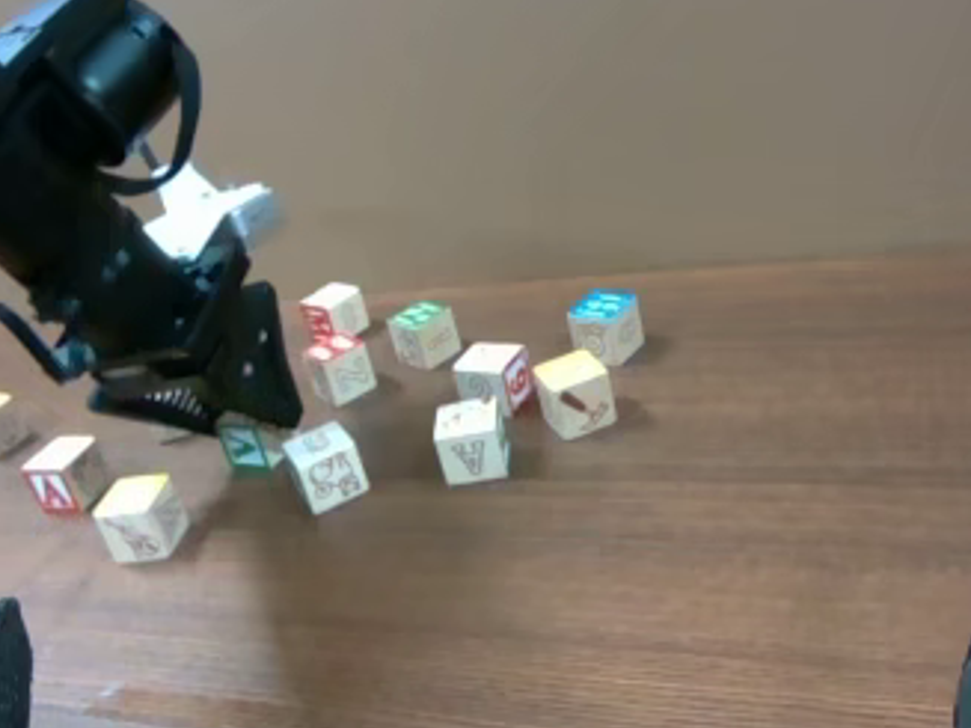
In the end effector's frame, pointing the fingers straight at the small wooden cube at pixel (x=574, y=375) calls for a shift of 4 cm right and 15 cm down.
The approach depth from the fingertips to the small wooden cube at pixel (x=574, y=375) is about 34 cm.
